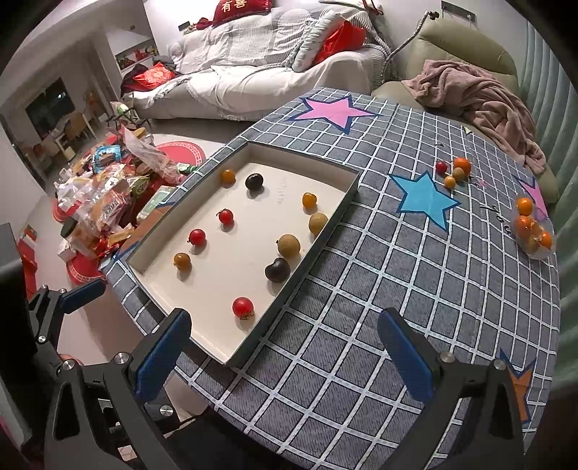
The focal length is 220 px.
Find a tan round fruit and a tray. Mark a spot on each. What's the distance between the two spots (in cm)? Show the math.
Tan round fruit: pixel (288, 245), depth ≈ 24.9 cm
Tray: pixel (227, 271), depth ≈ 26.3 cm
Difference in the image plane ≈ 7.9 cm
Depth difference = 26.3 − 24.9 = 1.4 cm
Total distance = √(difference in the image plane² + depth difference²) = √(7.9² + 1.4²) = 8.0 cm
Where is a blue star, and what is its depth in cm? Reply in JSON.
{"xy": [422, 196], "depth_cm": 29.3}
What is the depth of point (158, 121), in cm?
207.2
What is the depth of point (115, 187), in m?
0.55
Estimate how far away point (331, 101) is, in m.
0.51
